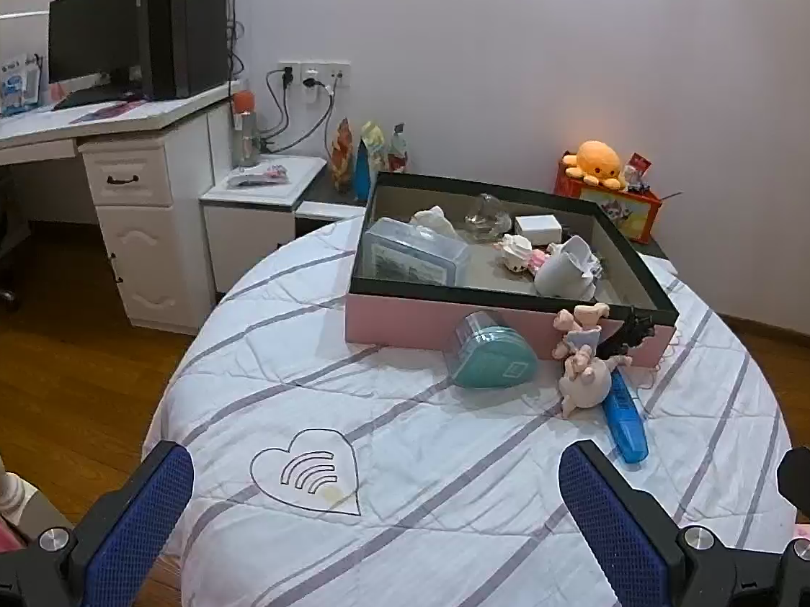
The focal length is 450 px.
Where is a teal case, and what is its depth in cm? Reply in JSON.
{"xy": [488, 351], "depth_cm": 29.9}
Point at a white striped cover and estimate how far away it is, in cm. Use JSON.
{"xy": [419, 527], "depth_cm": 23.1}
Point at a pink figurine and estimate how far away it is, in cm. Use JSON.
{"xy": [585, 365], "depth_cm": 28.7}
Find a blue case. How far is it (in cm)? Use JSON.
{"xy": [626, 419], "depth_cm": 28.3}
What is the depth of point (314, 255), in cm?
45.4
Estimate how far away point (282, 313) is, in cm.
37.3
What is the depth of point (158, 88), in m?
1.077
